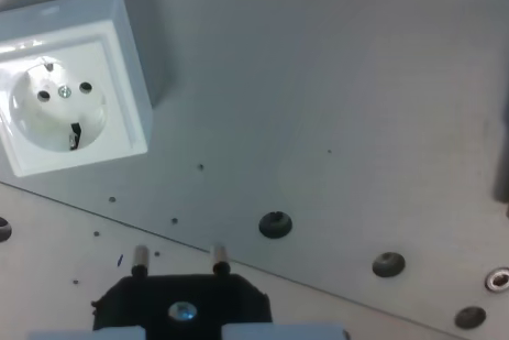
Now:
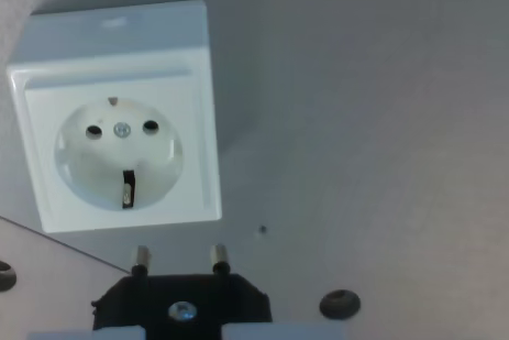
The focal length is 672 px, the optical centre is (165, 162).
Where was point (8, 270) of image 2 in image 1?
[5, 225]
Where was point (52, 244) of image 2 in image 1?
[35, 198]
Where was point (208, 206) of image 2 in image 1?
[134, 142]
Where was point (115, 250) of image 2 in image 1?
[85, 196]
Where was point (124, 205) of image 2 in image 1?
[71, 147]
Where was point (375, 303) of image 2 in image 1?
[304, 222]
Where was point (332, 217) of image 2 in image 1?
[254, 151]
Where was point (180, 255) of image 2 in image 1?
[138, 196]
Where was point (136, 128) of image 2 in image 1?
[75, 89]
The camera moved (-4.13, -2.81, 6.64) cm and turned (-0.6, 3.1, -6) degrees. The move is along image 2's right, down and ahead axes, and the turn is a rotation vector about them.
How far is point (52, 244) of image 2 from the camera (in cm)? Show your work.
Match in image 1: (35, 198)
Lens distortion: small
Without the rotation = (35, 198) rotated by (0.6, -3.1, 6) degrees = (-6, 175)
Shift in y = 175 - 244 = -69 px
Pixels from centre = 175 - 162 = 13 px
Depth = (focal length · move down - pixels from centre · move ahead) / shift = (672 · (-2.81) - 13 · 6.64) / (-69) = (-1888.32 - 86.32) / (-69) = -1974.64 / (-69) = 28.6 cm
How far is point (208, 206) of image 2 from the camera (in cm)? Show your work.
Match in image 1: (134, 142)
Lens distortion: small
Without the rotation = (134, 142) rotated by (0.6, -3.1, 6) degrees = (100, 130)
Shift in x = 100 - 208 = -108 px
Pixels from centre = 100 - 165 = -65 px
Depth = (focal length · move right - pixels from centre · move ahead) / shift = (672 · (-4.13) - (-65) · 6.64) / (-108) = (-2775.36 - (-431.6)) / (-108) = -2343.76 / (-108) = 21.7 cm
